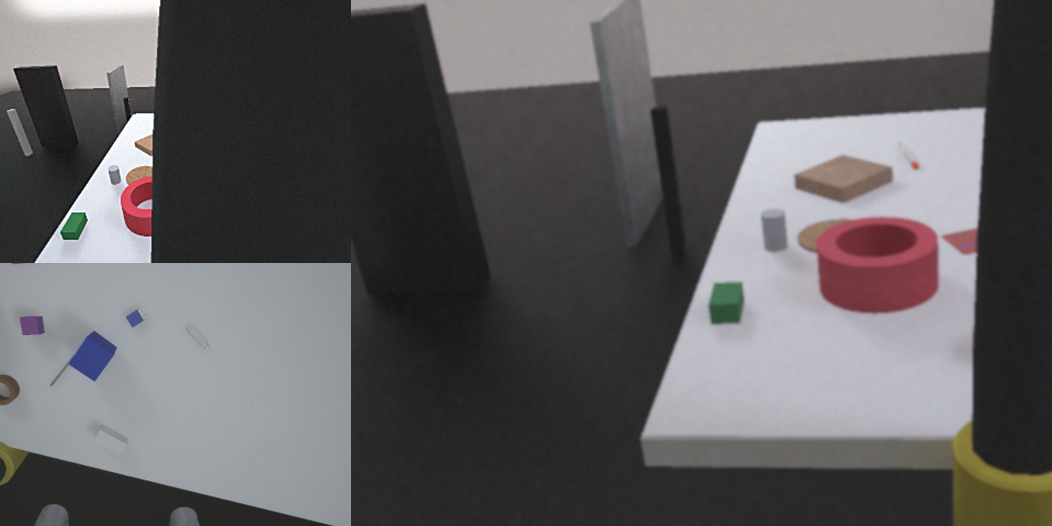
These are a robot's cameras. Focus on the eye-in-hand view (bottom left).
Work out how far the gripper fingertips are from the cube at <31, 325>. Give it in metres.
About 0.332 metres from the cube at <31, 325>.

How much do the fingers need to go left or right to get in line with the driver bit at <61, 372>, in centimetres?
Something like 12.4 centimetres to the left.

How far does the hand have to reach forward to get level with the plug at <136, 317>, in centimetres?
About 30.5 centimetres, forward only.

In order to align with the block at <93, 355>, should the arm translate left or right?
Confirmed: left.

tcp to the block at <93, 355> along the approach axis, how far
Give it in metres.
Close to 0.252 metres.

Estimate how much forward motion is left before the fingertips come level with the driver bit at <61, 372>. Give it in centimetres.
About 30.9 centimetres, forward only.

